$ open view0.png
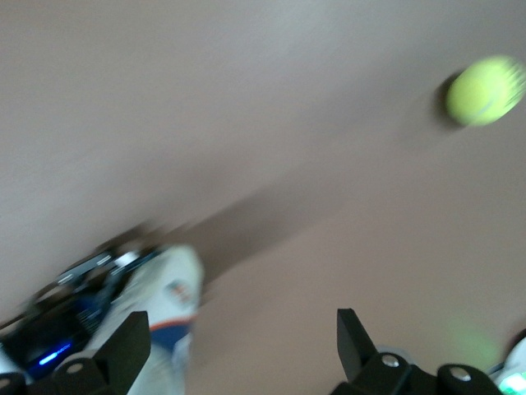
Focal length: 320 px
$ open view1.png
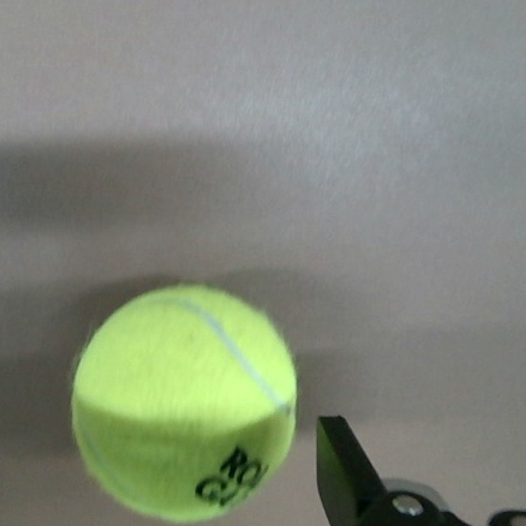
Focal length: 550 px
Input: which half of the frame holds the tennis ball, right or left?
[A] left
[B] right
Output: [A]
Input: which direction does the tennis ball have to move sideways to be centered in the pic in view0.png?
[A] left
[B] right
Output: [A]
